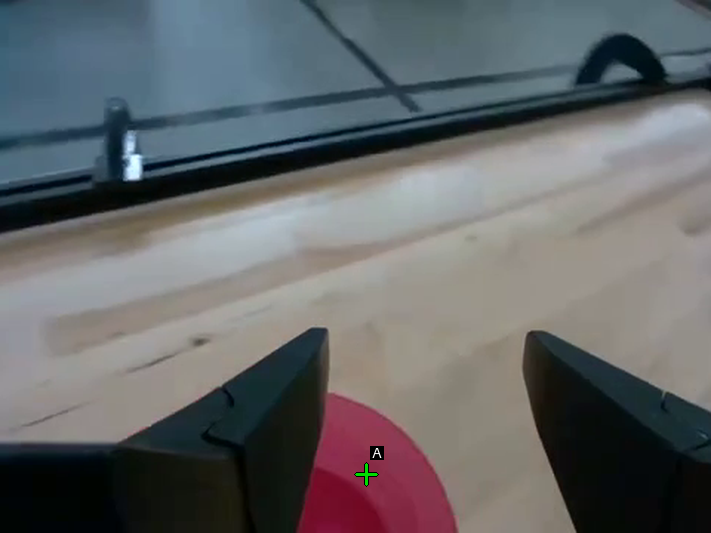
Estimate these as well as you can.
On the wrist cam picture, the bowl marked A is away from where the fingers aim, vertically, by 0.11 metres down.
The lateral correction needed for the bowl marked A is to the left.
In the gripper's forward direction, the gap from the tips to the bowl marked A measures 0.08 metres.
